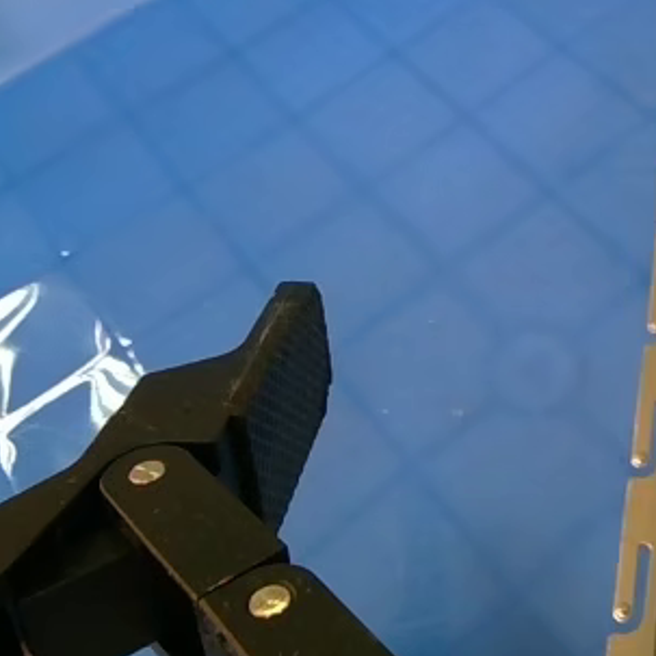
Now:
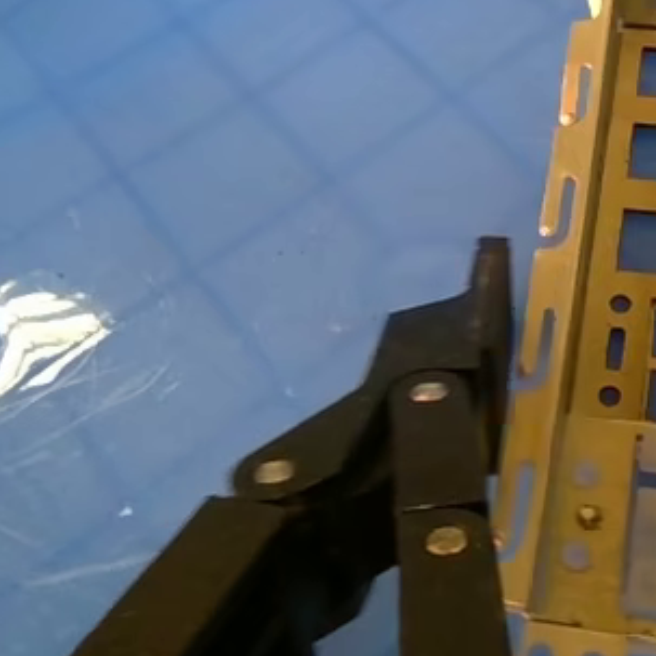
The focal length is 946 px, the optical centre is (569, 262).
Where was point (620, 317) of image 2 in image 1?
out of view
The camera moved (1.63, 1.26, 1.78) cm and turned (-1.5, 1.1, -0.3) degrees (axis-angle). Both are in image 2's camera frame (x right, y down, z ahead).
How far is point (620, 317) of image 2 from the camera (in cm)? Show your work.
Same point in image 1: out of view, so can't triangulate
Depth: about 17.1 cm
